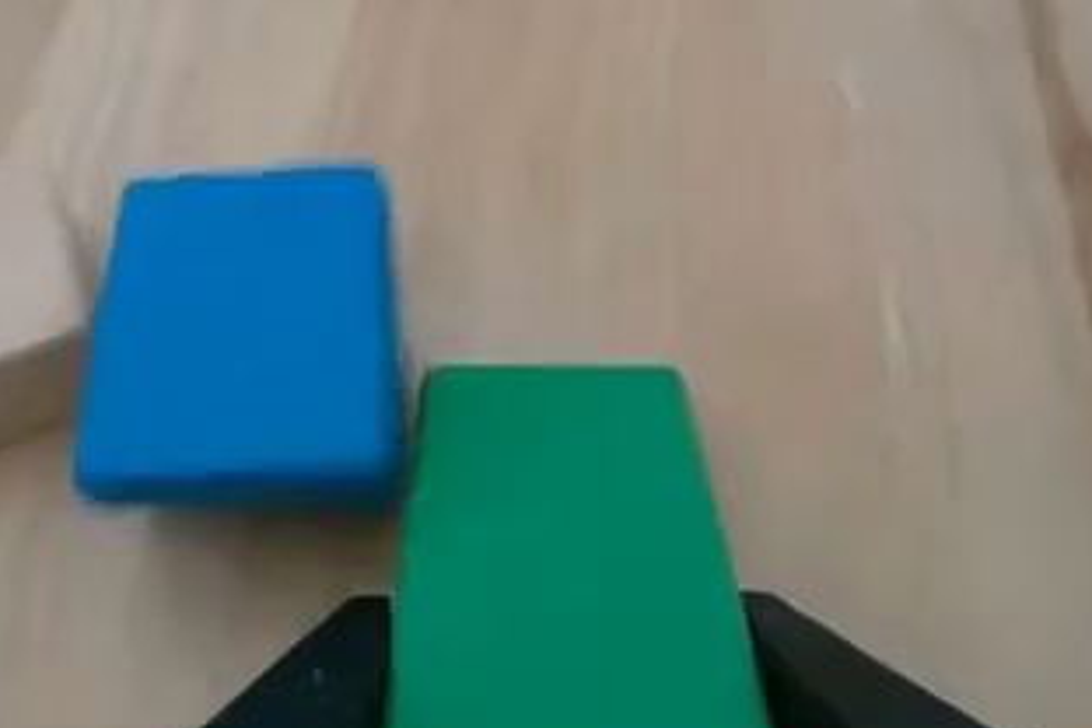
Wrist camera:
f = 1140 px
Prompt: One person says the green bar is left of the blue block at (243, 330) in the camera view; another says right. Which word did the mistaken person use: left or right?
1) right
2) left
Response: 2)

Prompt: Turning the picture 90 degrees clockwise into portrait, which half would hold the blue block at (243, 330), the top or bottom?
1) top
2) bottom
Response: 1)

